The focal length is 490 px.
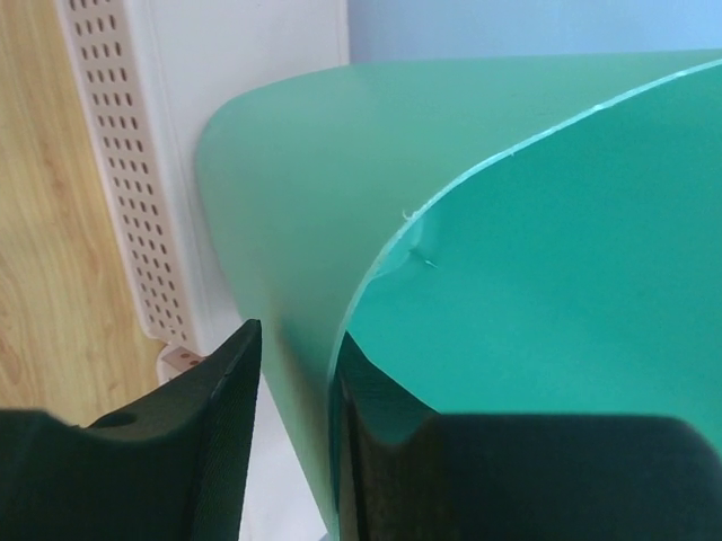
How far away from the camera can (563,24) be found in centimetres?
33.6

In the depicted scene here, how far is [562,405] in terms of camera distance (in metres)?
0.215

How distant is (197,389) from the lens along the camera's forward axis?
8.7cm

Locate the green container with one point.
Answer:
(572,281)

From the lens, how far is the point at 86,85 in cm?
31.8

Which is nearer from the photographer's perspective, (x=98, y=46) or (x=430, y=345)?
(x=430, y=345)

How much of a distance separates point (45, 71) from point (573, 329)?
0.355 m

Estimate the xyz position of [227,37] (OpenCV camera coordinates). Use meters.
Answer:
(-0.089, -0.155, 0.313)

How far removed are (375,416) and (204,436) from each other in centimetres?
2.7

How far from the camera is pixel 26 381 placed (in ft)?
1.114

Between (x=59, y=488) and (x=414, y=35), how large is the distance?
42.8cm

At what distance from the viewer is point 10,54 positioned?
28.6 centimetres

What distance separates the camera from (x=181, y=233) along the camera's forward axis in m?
0.324

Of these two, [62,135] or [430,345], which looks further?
[62,135]

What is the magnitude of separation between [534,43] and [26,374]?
0.440 metres

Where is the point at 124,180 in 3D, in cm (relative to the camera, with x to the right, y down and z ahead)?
(-17.1, -6.5, 33.5)

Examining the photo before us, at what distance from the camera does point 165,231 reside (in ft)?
1.068

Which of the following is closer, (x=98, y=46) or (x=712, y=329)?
(x=712, y=329)
